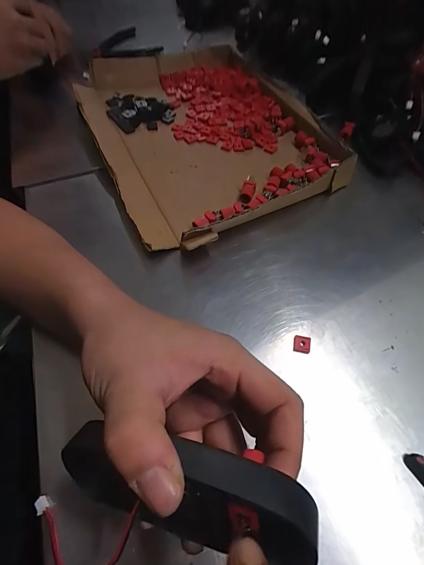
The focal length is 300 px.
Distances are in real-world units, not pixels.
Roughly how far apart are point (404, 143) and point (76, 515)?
522 millimetres

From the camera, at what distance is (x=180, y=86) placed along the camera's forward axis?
46.7 cm

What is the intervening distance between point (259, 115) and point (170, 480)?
44.5 cm

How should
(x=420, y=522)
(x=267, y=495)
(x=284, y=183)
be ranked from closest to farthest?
(x=267, y=495) → (x=420, y=522) → (x=284, y=183)

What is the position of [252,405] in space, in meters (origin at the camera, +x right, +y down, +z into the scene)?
(0.020, 0.062, 0.150)

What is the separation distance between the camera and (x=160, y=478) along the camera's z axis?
10.5 centimetres

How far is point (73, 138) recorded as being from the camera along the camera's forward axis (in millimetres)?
627

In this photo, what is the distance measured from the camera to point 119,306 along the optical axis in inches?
7.26

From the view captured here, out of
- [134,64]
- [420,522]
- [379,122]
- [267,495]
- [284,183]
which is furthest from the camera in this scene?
[134,64]

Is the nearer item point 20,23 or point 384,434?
point 384,434

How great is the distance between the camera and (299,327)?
0.528 metres

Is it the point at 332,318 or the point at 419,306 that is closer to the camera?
the point at 419,306

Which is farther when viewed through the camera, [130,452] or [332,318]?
[332,318]

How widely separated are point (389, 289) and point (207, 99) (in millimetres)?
395

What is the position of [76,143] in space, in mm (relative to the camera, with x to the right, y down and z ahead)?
(-286, -294, 635)

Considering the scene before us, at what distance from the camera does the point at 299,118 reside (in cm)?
39.8

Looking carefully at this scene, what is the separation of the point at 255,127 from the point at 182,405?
37.7cm

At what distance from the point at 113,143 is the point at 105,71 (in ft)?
0.582

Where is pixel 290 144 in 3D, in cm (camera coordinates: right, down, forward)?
(10.5, -18.5, 40.4)

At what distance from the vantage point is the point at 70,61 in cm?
51.0

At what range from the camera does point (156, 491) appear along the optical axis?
104 millimetres

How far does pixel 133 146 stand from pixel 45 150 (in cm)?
37.7

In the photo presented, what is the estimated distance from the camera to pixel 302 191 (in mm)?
317
